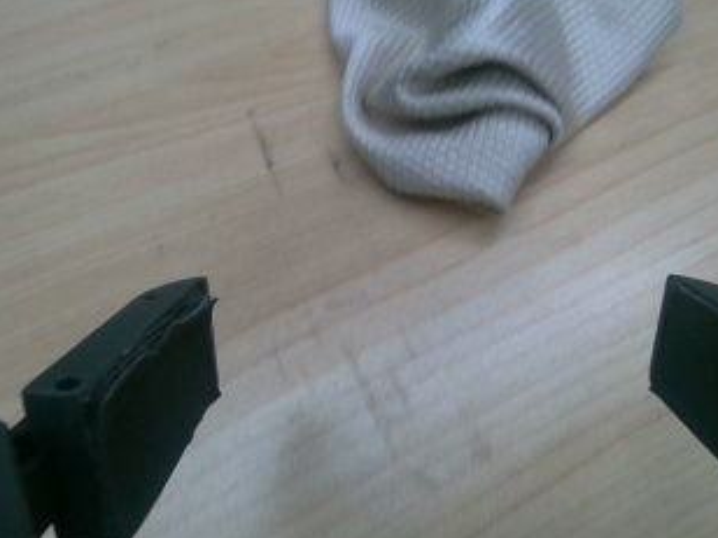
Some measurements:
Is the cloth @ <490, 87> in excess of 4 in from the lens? yes
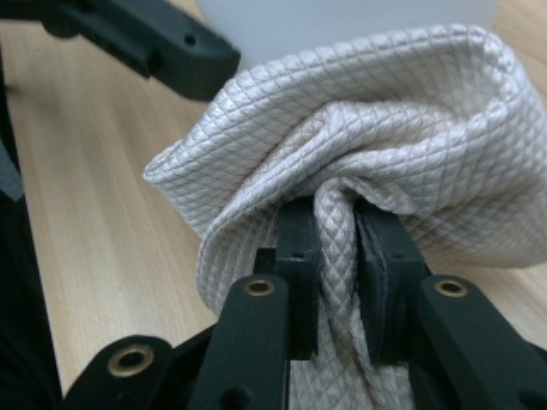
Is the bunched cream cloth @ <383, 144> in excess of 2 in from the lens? yes
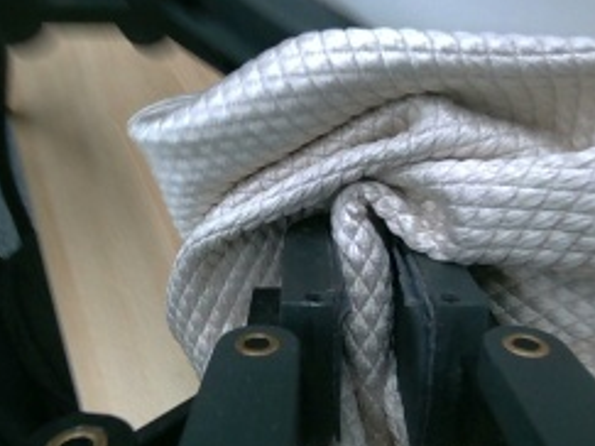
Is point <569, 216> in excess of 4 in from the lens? no
